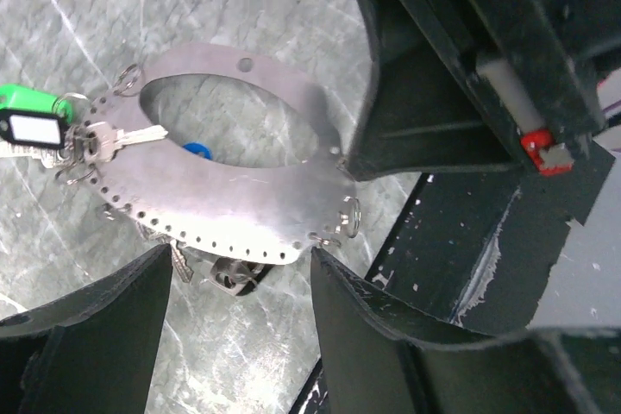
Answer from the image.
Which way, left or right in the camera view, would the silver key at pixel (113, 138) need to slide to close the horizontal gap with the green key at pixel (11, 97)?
left
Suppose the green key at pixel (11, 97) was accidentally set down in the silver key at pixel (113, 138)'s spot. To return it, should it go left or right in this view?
left
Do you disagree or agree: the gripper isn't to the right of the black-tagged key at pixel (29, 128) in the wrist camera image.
disagree
